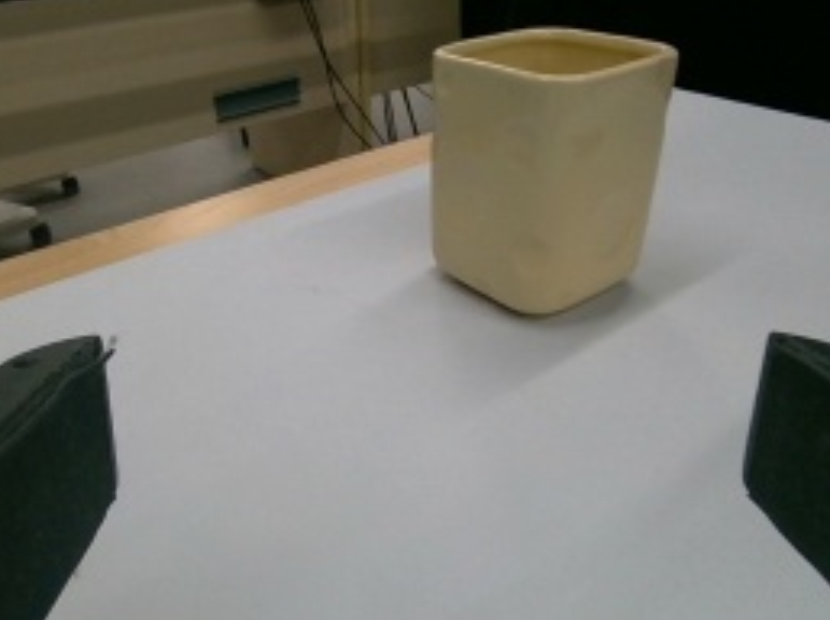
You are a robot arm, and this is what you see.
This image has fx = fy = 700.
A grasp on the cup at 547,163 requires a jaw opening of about 0.097m.
